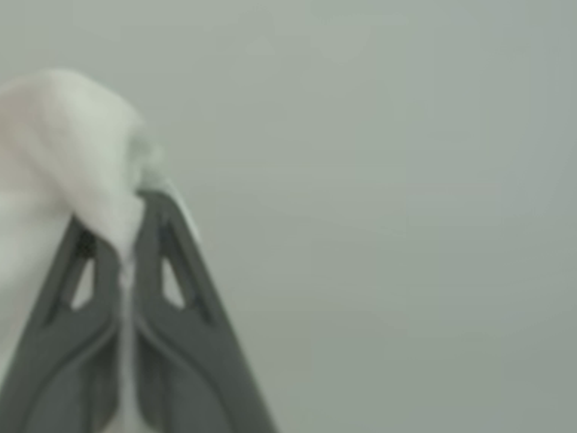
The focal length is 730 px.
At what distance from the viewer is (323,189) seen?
391 mm

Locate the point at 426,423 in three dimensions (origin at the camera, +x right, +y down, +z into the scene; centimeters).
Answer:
(7.8, 12.2, 46.6)

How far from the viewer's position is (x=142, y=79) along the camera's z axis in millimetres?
357

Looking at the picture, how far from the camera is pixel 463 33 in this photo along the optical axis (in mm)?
357

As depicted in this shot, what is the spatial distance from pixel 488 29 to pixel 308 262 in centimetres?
14.8

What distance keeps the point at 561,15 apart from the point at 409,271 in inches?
5.78

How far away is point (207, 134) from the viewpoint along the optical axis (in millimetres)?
374

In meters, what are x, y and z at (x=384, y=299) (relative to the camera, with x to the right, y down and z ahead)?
(0.050, 0.045, 0.424)

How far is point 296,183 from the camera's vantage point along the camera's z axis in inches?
15.33

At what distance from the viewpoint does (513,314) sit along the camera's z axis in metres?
0.432

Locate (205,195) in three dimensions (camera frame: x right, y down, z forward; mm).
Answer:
(-44, -12, 389)

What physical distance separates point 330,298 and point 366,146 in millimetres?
92

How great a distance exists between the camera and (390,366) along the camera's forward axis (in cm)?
44.5

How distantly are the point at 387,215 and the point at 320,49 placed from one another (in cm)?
9.7

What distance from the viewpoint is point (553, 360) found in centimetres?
44.8

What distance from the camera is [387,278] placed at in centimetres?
41.9
